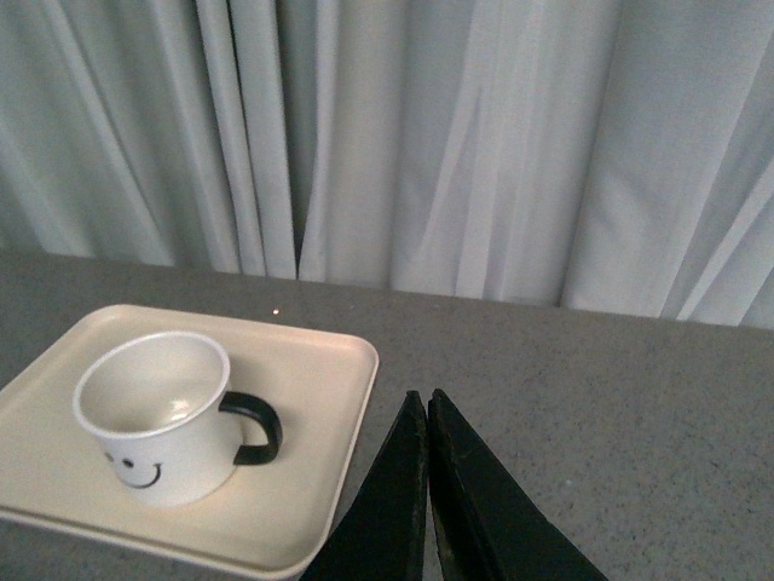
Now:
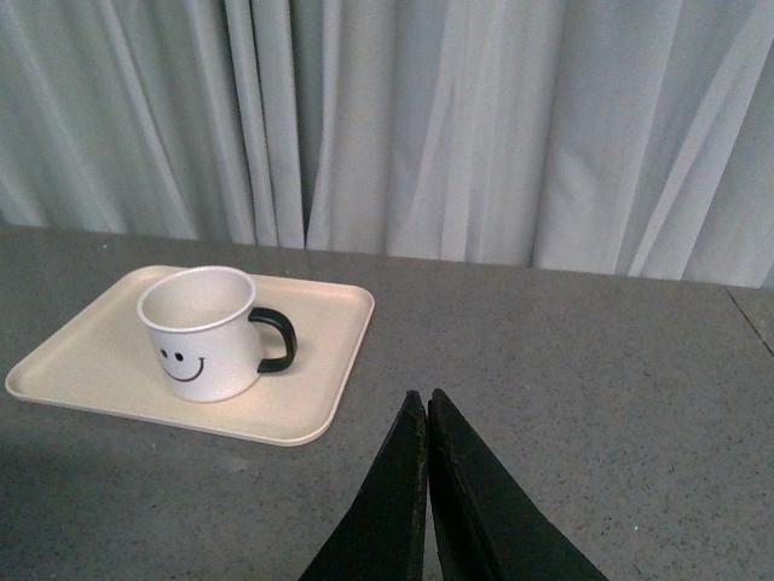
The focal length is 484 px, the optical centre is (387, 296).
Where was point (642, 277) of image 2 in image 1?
[694, 322]
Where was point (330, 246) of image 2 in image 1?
[327, 277]
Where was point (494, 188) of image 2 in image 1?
[521, 216]
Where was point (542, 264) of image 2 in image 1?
[574, 304]
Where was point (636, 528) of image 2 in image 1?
out of view
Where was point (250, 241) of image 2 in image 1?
[234, 269]
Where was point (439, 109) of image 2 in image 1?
[460, 126]
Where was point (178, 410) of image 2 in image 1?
[132, 518]
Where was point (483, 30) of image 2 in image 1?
[518, 29]
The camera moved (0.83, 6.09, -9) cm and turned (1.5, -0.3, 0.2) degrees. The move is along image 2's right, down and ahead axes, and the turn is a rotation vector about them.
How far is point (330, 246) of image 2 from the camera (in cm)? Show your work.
Match in image 1: (327, 277)
Lens distortion: small
With the camera's turn undone = (327, 277) rotated by (-1.5, 0.3, -0.2) degrees = (330, 290)
Disparity in y = 290 − 246 = 44 px
Pixels from centre = 290 − 296 = -6 px
Depth = (focal length × move down − pixels from centre × move ahead) ÷ disparity = (484 × 6.09 − (-6) × (-9)) ÷ 44 = (2947.56 − 54) ÷ 44 = 2893.56 ÷ 44 = 65.8 cm
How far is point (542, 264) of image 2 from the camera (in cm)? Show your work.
Match in image 1: (574, 304)
Lens distortion: small
With the camera's turn undone = (574, 304) rotated by (-1.5, 0.3, -0.2) degrees = (577, 316)
Disparity in y = 316 − 264 = 52 px
Pixels from centre = 316 − 296 = 20 px
Depth = (focal length × move down − pixels from centre × move ahead) ÷ disparity = (484 × 6.09 − 20 × (-9)) ÷ 52 = (2947.56 − (-180)) ÷ 52 = 3127.56 ÷ 52 = 60.1 cm
